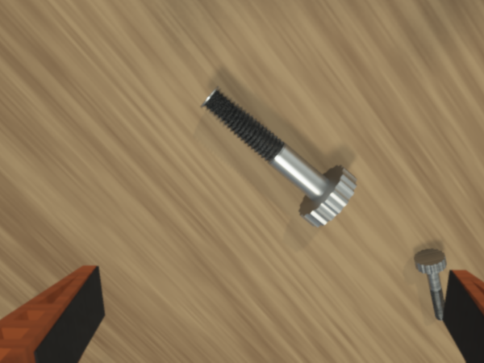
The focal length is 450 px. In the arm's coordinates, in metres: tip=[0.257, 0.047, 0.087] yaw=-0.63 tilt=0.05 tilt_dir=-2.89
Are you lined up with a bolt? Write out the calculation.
Bolt: pixel (288, 162)
Going straight down, the gripper lands at: (280, 160)
Error right in the picture ≈ 0.005 m
Error up in the picture ≈ -0.001 m
Picture right, in the arm's axes = (cos(yaw), sin(yaw)) = (cos(-0.63), sin(-0.63)) = (0.808, -0.589)
Picture up, in the arm's axes = (-sin(yaw), cos(yaw)) = (0.589, 0.808)
Move = error right · picture right + error up · picture up = 0.005 · (0.808, -0.589) + (-0.001) · (0.589, 0.808) = (0.003, -0.004) m
Goal = tip + move = (0.257, 0.047) + (0.003, -0.004) = (0.260, 0.043) m
Distance to move = √(0.003² + (-0.004)²) = 0.005 m
Lined up (within 0.02 m)? 0.005 < 0.02, so yes
